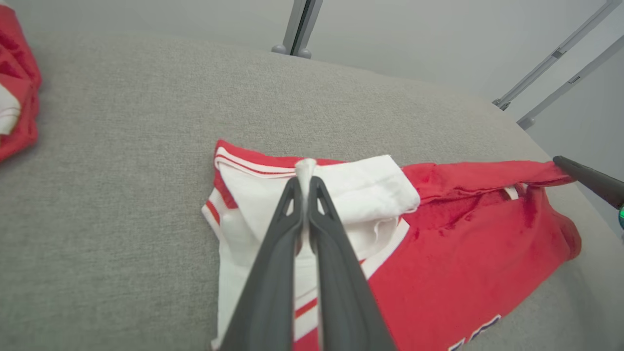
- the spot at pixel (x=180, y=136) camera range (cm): 20
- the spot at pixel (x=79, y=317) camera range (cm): 11
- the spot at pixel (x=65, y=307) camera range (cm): 11
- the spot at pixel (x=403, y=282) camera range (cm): 18
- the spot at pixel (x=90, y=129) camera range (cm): 17
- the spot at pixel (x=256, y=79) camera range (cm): 28
